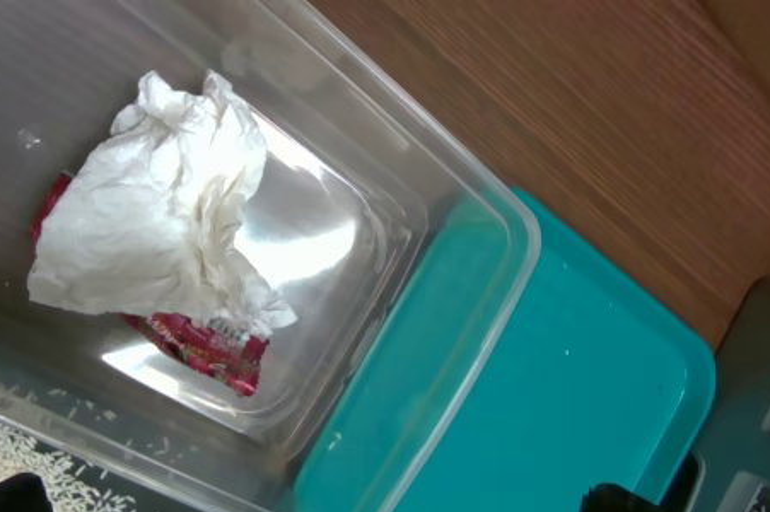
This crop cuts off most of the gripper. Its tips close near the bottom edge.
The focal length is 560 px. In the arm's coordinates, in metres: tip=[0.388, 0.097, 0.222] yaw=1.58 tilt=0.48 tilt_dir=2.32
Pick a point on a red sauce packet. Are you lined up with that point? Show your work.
Red sauce packet: pixel (210, 349)
Going straight down, the gripper lands at: (181, 328)
Error right in the image ≈ 0.014 m
Error up in the image ≈ -0.011 m
Image right, in the arm's axes = (cos(yaw), sin(yaw)) = (cos(1.58), sin(1.58)) = (-0.009, 1.000)
Image up, in the arm's axes = (-sin(yaw), cos(yaw)) = (-1.000, -0.009)
Move = error right × image right + error up × image up = 0.014 × (-0.009, 1.000) + (-0.011) × (-1.000, -0.009) = (0.011, 0.014) m
New position = tip + move = (0.388, 0.097) + (0.011, 0.014) = (0.399, 0.111) m
Length of the move = √(0.011² + 0.014²) = 0.018 m
Lined up (within 0.02 m)? 0.018 < 0.02, so yes
